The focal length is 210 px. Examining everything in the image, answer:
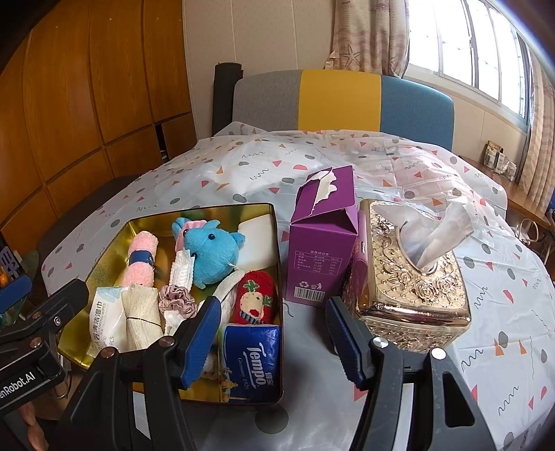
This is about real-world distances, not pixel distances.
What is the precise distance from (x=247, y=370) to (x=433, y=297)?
0.537 ft

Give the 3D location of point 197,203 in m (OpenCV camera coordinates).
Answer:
(-0.165, -0.085, 0.446)

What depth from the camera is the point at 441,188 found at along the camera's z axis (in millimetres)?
416

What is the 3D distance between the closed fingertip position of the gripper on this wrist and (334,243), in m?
0.084

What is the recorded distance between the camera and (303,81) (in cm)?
80.4

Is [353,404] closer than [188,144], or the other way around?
[353,404]

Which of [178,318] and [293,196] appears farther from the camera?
[293,196]

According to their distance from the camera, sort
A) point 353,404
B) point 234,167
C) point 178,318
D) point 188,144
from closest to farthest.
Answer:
point 353,404 < point 178,318 < point 234,167 < point 188,144

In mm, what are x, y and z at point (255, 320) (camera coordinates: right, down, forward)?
(-17, 78, 202)

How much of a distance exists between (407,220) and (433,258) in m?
0.049

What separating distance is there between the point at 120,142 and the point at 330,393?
4.389 ft

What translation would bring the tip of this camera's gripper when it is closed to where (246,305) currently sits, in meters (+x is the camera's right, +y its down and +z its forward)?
(-0.027, 0.027, 0.077)

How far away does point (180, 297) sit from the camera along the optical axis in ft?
0.709

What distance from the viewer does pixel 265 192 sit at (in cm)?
47.2

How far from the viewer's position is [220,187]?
0.490 metres

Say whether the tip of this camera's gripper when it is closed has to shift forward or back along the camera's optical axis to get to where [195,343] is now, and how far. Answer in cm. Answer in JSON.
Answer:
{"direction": "back", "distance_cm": 5.4}

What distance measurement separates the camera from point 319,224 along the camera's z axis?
179mm

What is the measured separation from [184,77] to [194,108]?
277 millimetres

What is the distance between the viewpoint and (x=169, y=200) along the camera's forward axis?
1.613ft

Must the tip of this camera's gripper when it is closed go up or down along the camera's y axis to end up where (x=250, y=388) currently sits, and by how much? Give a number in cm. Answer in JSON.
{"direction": "down", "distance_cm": 8.6}

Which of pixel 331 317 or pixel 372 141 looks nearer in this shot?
pixel 331 317

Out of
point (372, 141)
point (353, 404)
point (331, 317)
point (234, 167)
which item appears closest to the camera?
point (331, 317)

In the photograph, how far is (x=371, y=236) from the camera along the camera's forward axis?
0.192 meters

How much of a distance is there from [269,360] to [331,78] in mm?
1080

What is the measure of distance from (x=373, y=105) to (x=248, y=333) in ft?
3.297

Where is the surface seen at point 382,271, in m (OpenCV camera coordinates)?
(0.090, 0.024, 0.157)

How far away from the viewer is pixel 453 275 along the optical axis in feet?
0.473
